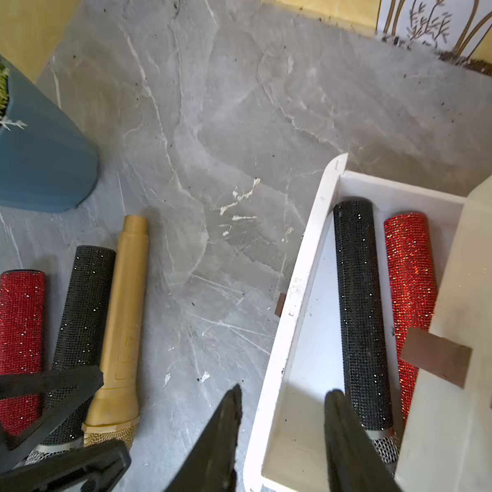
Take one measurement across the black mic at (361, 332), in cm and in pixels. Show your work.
True size ≈ 3.6 cm
Edges: (341, 334), (383, 330)
Size in the image = √((383 − 341)² + (334 − 330)²) = 42 px
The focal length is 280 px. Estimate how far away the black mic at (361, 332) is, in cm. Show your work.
Depth = focal length × true size / size in the image = 280 × 3.6 / 42 = 24.0 cm
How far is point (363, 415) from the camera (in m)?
0.224
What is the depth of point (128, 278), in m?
0.301
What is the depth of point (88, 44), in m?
0.403
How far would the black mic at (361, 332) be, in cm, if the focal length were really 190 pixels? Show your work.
Depth = focal length × true size / size in the image = 190 × 3.6 / 42 = 16.3 cm
